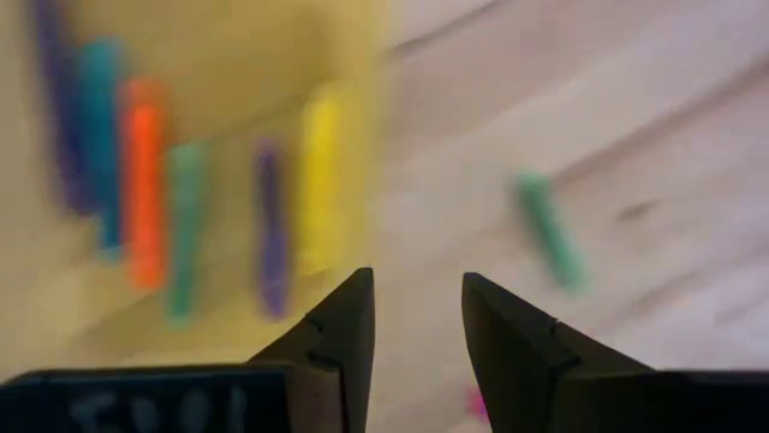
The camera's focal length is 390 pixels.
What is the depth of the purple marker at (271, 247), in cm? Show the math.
Real size ≈ 8.7 cm
Edges: (267, 140), (274, 315)
Size in pixels = √((274 − 267)² + (315 − 140)²) = 175 px
Distance from the camera = focal length × real size ÷ size in pixels = 390 × 8.7 ÷ 175 = 19.4 cm
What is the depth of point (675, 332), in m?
0.269
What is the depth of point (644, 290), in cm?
25.0
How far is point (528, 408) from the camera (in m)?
0.069
